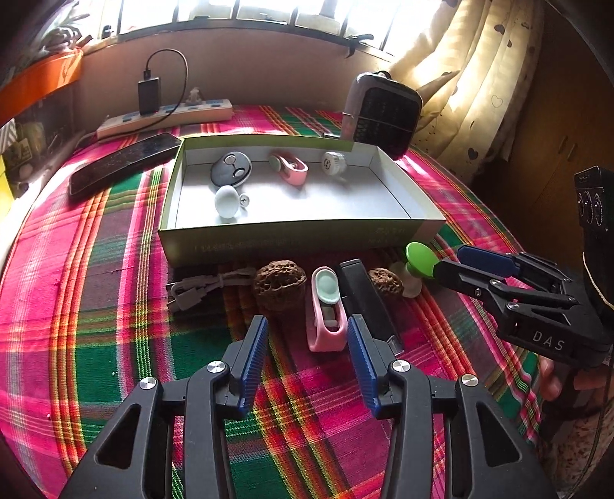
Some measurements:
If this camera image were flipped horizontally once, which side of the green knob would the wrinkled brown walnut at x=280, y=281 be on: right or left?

right

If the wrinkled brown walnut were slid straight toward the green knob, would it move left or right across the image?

right

